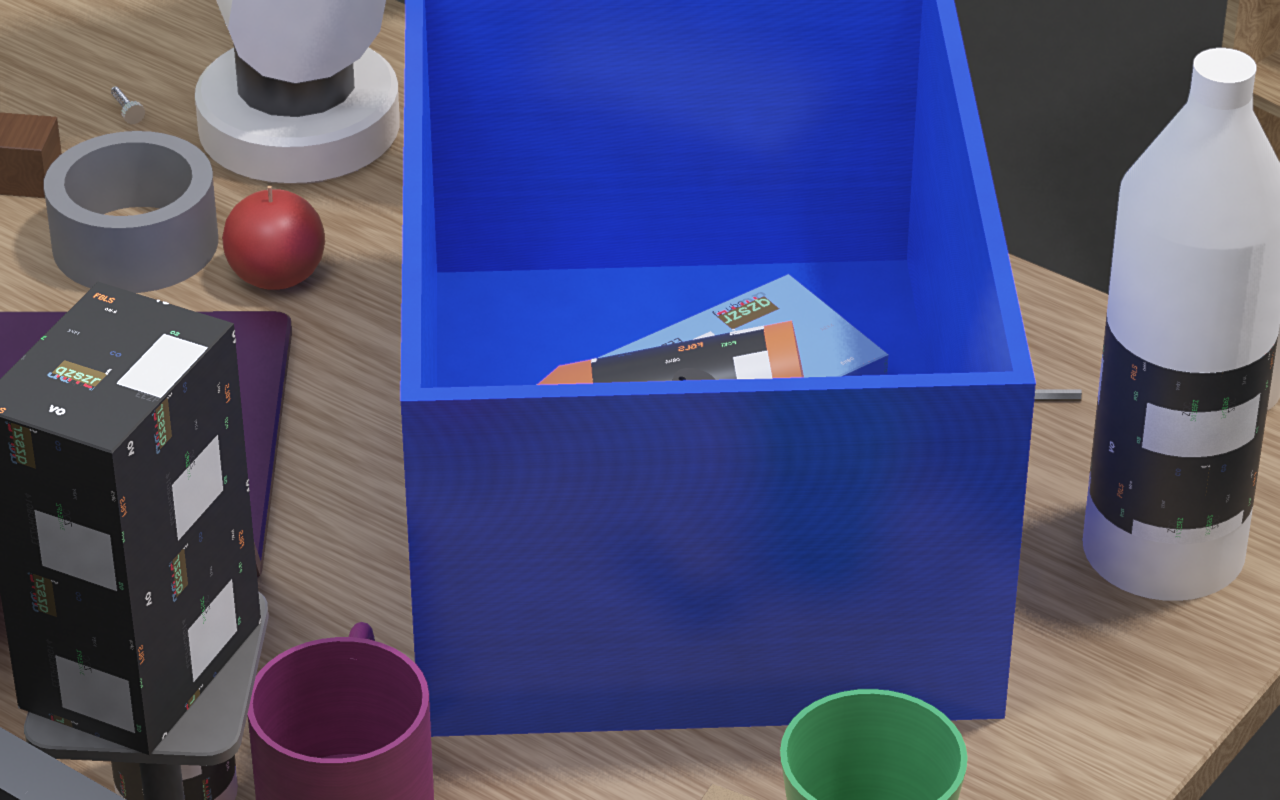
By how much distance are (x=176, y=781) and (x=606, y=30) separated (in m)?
0.577

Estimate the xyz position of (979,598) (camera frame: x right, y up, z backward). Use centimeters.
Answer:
(16.9, -9.9, -172.9)

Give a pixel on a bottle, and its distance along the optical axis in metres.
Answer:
(1188, 346), 1.746 metres

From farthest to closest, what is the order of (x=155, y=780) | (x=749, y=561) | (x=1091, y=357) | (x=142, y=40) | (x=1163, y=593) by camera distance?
(x=142, y=40), (x=1091, y=357), (x=1163, y=593), (x=749, y=561), (x=155, y=780)

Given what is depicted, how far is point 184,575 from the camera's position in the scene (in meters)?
1.485

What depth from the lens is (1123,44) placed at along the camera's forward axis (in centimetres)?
385.0

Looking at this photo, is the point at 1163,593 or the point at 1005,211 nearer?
the point at 1163,593

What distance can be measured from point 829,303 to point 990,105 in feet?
5.728

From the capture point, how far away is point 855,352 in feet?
6.404

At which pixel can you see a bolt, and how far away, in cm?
(129, 108), 219.1 cm

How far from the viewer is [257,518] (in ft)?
6.187

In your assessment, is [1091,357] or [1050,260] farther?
[1050,260]

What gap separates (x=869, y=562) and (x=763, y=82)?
0.392m

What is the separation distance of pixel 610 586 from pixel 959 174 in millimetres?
302

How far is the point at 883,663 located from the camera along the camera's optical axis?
5.755 feet

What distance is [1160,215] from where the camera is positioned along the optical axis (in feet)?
5.622

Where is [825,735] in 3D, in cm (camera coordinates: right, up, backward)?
(8.8, -16.0, -165.4)

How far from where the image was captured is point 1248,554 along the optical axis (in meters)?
1.881

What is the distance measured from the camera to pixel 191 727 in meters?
1.517
